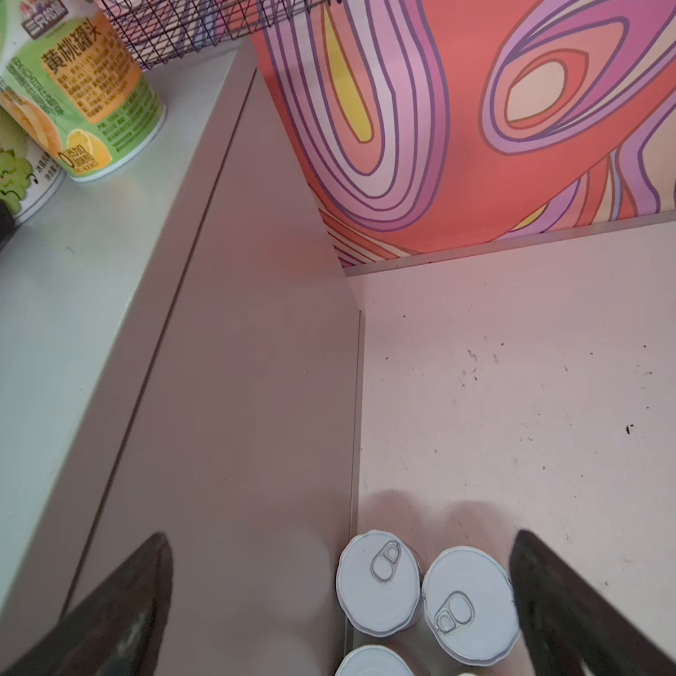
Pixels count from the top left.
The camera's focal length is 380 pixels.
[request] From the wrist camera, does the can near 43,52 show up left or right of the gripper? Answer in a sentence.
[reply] The can near 43,52 lies to the gripper's left.
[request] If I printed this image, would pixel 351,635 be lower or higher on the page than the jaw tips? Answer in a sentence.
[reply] Pixel 351,635 is lower in the image.
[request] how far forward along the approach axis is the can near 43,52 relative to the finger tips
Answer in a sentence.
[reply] Along where the gripper points, the separation between its tips and the can near 43,52 is 0.160 meters.
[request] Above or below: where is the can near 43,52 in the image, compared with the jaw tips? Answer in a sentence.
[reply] In the image, the can near 43,52 is above the jaw tips.
